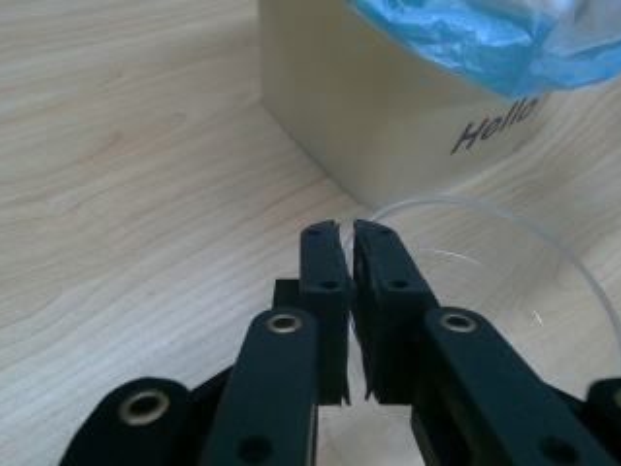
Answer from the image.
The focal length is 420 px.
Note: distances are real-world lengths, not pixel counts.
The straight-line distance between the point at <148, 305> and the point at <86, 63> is 8.2 inches.
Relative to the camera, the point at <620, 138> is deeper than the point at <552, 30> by 7.1 inches.
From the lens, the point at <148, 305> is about 7.6 inches away.
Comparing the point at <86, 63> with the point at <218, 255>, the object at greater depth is the point at <86, 63>.
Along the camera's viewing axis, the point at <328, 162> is 9.8 inches out.
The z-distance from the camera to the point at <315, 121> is 9.5 inches.
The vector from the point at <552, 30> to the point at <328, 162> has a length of 5.3 inches.
